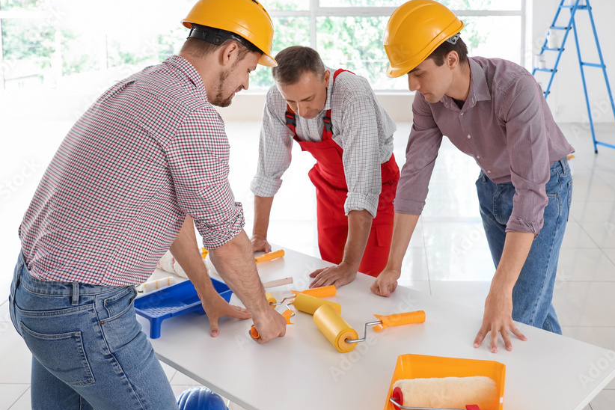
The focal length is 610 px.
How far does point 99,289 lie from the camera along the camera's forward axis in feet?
4.39

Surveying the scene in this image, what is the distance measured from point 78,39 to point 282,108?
8.19 m

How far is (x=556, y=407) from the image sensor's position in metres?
1.27

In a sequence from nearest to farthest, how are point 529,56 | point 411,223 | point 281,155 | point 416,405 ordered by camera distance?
point 416,405, point 411,223, point 281,155, point 529,56

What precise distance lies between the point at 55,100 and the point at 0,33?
138 centimetres

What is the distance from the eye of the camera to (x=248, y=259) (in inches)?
59.1

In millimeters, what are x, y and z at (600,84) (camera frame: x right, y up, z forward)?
(4039, 1656, 8432)

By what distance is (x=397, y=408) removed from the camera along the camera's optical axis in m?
1.25

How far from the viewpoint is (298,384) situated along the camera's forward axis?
1398 mm

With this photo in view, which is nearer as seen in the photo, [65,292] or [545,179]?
[65,292]

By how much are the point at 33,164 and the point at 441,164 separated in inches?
172

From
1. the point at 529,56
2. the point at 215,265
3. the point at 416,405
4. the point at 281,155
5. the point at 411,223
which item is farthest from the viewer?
the point at 529,56

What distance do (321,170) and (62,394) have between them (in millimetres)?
1474

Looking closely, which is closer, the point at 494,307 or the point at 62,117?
the point at 494,307

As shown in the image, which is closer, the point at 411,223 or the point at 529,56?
the point at 411,223

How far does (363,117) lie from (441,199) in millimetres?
3336

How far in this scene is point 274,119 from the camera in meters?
2.45

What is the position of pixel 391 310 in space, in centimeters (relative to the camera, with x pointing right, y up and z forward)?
(24, -30, 176)

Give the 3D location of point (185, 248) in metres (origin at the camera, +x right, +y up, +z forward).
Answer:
(-0.34, -0.12, 1.71)

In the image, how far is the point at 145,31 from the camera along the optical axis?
9454 mm

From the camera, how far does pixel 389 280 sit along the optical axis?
1.86m

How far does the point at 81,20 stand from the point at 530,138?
913 centimetres

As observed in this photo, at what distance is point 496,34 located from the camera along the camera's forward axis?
8934mm
